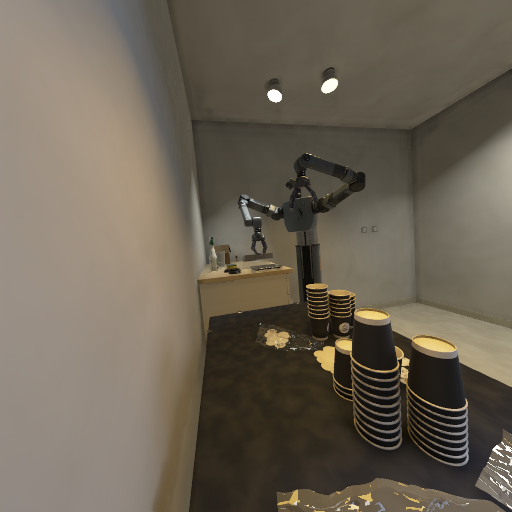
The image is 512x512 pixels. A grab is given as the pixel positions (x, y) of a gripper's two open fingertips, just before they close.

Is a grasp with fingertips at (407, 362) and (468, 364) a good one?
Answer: Yes

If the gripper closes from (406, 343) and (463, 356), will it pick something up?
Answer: No

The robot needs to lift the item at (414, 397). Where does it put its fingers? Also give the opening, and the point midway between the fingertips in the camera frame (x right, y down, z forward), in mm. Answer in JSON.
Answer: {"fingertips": [[402, 354], [470, 372]], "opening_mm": 84, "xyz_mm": [309, 185, 325]}

